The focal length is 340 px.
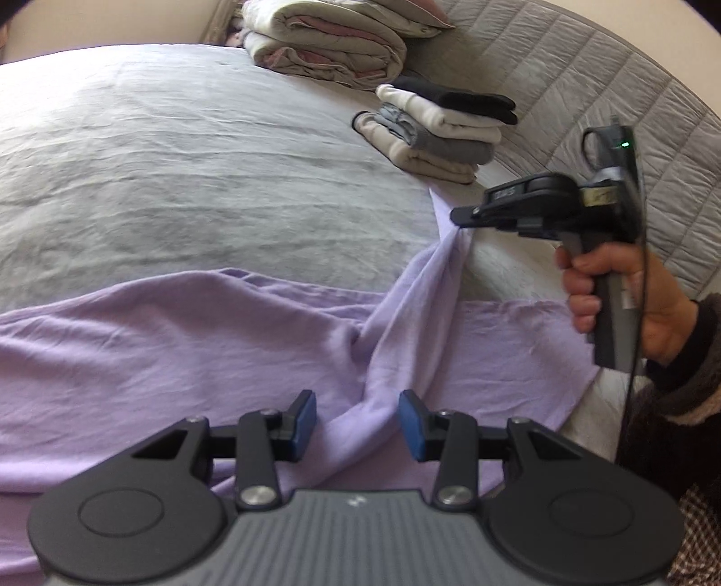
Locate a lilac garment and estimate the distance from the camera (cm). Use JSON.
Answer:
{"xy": [180, 352], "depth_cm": 15.6}

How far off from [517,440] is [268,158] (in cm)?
37.1

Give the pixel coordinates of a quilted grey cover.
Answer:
[608, 90]

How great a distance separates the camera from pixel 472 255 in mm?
362

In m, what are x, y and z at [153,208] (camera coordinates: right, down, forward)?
(-0.158, -0.086, 0.220)

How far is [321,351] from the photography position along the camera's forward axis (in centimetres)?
19.2

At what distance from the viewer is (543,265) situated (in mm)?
456

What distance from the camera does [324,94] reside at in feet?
2.285

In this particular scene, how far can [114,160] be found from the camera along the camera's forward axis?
9.54 inches

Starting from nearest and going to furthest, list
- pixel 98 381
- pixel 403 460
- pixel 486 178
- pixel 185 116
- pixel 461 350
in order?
pixel 98 381 < pixel 403 460 < pixel 461 350 < pixel 185 116 < pixel 486 178

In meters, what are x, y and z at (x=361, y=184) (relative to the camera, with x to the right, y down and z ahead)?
(0.007, -0.164, 0.392)

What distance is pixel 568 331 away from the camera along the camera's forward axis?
345mm

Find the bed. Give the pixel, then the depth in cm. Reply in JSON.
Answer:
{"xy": [180, 157], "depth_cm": 28.4}

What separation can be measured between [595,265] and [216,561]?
0.866 ft

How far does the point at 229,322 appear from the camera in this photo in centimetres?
17.6

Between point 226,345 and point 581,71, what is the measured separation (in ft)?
3.676

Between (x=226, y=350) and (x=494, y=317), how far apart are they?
0.233 meters

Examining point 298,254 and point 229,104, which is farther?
point 229,104

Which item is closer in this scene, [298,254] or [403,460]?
[403,460]

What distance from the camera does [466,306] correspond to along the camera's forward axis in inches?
11.20
